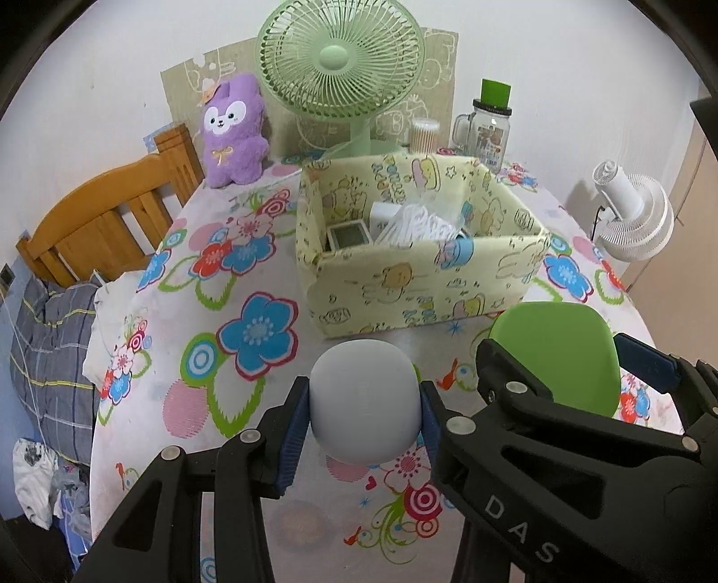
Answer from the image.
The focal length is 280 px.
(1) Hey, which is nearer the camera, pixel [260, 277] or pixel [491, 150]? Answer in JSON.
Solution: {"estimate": "pixel [260, 277]"}
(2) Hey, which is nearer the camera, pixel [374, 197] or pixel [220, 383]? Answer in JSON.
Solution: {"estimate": "pixel [220, 383]"}
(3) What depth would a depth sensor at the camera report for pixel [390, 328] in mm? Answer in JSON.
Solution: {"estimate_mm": 248}
